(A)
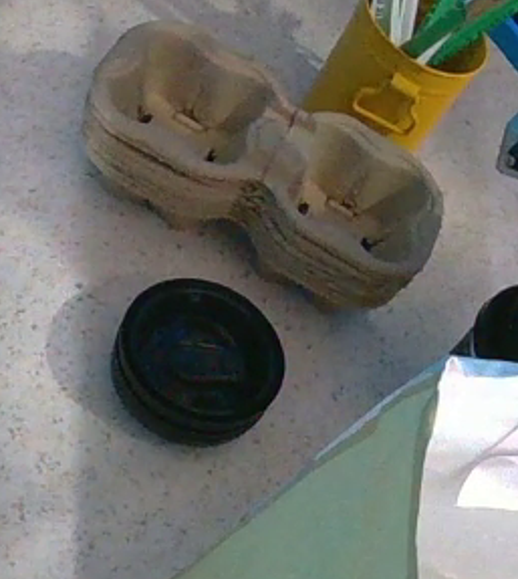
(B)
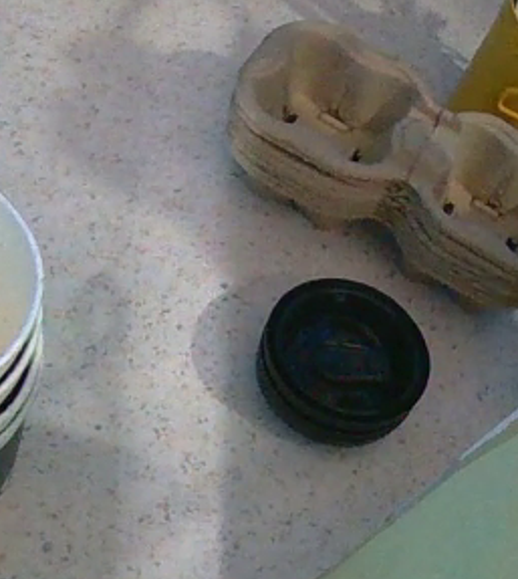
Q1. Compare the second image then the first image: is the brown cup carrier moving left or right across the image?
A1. left

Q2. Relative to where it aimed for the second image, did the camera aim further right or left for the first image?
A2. right

